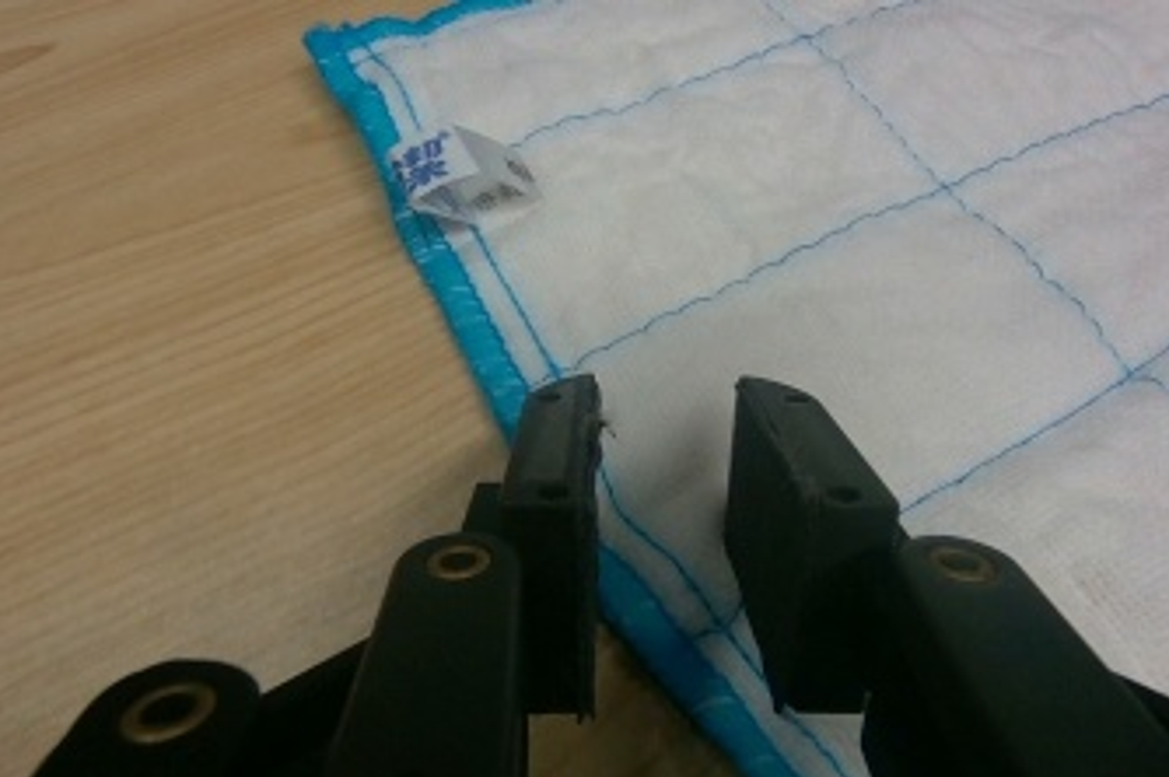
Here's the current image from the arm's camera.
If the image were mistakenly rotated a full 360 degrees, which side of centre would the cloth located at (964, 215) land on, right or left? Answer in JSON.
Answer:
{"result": "right"}
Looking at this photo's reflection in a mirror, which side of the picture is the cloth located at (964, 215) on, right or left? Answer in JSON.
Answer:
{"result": "left"}
